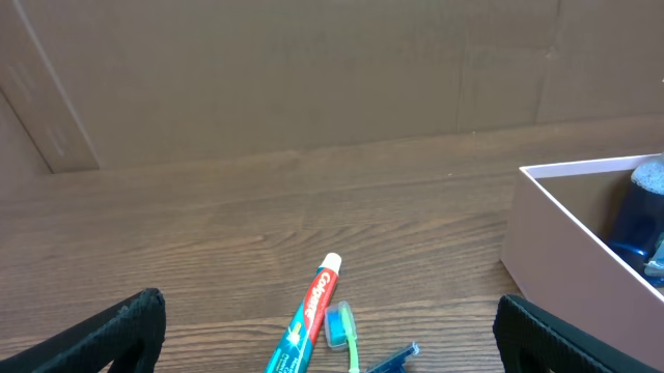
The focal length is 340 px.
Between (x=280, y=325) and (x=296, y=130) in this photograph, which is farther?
(x=296, y=130)

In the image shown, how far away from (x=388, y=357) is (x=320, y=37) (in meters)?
0.45

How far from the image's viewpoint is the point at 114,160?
60.9 cm

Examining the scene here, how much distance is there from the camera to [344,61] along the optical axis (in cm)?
53.8

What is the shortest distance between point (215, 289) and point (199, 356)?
7.3 cm

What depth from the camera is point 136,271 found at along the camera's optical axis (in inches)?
14.43

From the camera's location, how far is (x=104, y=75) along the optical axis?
53.3 cm

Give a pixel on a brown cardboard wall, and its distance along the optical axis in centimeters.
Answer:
(291, 72), 54.2 centimeters

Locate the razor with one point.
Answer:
(397, 360)

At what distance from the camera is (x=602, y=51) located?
0.55 meters

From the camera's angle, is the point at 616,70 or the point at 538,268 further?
the point at 616,70

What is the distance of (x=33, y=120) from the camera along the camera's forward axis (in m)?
0.57

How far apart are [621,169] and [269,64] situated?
1.527ft

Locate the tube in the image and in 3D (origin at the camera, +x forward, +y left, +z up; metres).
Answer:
[309, 317], at (0.274, 0.019, -0.106)

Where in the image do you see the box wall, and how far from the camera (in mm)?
(549,233), 246 mm

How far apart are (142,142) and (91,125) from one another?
85mm

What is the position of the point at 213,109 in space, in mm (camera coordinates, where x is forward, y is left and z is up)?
(568, 203, 133)

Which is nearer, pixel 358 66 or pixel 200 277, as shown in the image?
pixel 200 277

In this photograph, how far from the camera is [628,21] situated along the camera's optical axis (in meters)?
0.53

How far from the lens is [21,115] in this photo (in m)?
0.56

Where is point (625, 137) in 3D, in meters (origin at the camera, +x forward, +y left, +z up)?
(0.530, -0.464, 0.081)
